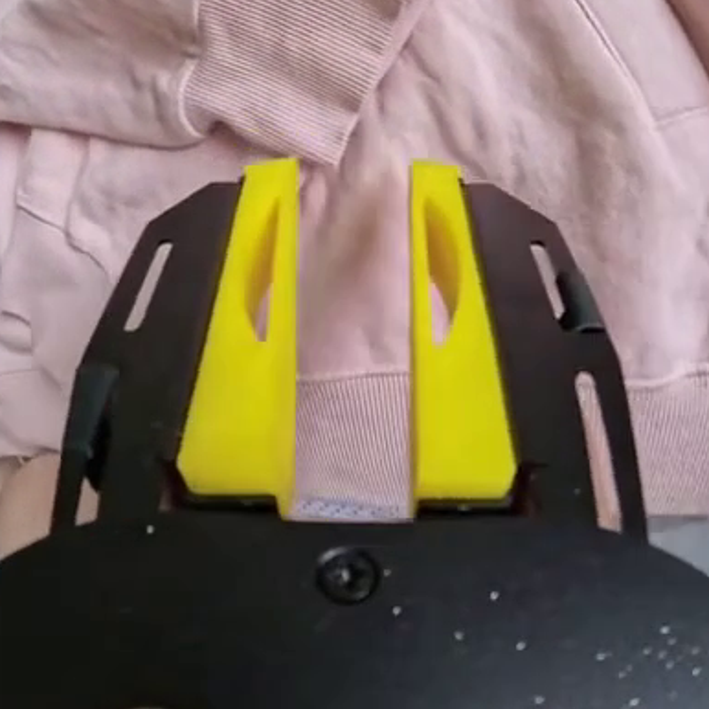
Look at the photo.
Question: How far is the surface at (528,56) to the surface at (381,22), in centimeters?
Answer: Somewhere around 6 centimeters.

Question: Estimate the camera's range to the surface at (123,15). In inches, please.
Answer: 7 inches from the camera.

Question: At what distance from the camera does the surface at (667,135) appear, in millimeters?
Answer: 154 millimeters, roughly.

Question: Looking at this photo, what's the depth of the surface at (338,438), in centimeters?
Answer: About 25 centimeters from the camera.

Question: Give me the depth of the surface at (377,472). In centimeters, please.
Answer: Approximately 25 centimeters.

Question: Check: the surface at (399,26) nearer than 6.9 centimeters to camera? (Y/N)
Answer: N

